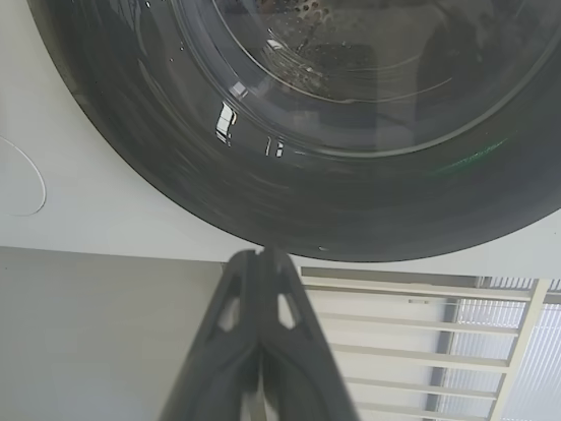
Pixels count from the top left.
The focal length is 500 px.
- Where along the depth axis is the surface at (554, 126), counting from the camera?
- Roughly 35.9 centimetres from the viewpoint.
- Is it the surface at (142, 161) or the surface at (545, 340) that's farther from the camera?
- The surface at (545, 340), I'd say.
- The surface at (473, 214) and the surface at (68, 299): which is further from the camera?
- That's the surface at (68, 299).
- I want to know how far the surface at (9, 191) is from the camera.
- About 50.2 centimetres.
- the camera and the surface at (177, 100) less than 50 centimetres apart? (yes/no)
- Yes.
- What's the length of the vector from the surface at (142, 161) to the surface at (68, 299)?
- I get 50.7 centimetres.
